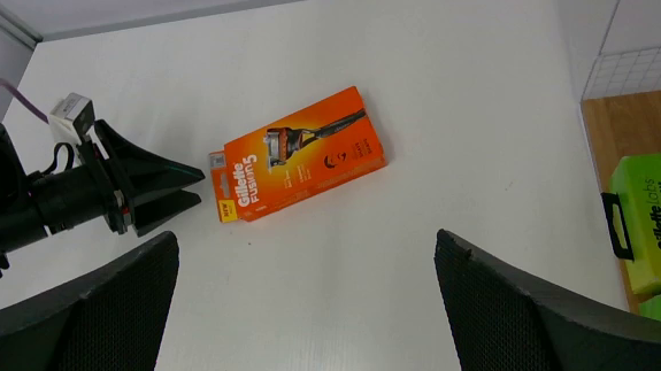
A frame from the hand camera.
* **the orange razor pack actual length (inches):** 7.7
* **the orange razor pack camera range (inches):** 19.8
